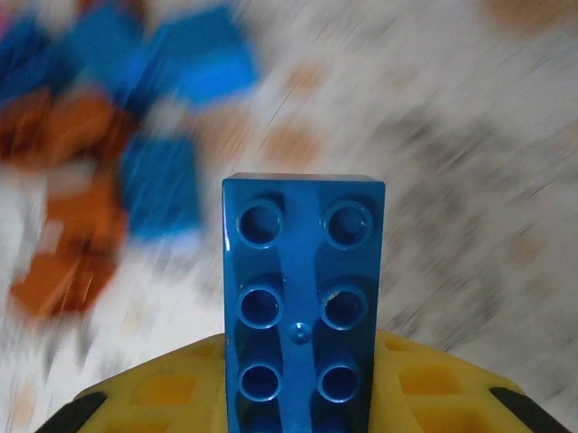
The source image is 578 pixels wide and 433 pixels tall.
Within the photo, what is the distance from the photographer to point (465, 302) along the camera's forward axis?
160 millimetres

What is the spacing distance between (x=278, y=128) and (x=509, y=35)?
12.8 cm

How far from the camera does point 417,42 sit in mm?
185

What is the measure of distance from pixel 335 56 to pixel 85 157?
0.447ft

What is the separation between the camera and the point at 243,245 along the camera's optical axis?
0.067 metres

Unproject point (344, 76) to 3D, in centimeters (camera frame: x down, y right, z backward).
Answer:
(-7.4, 2.9, -18.6)

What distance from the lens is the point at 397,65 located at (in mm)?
184

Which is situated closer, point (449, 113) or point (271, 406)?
point (271, 406)

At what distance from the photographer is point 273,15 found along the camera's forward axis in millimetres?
197

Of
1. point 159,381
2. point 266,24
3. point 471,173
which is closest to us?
point 159,381

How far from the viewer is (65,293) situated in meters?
0.156

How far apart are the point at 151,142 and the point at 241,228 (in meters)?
0.126

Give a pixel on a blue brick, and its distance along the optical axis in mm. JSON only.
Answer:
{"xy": [303, 289], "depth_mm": 68}

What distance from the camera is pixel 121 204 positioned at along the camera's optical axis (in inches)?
6.46

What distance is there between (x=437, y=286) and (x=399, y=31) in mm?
133

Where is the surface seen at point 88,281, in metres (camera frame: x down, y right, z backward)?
(0.030, -0.094, -0.167)

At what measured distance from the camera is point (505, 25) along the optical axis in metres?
0.181

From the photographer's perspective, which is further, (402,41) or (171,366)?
(402,41)
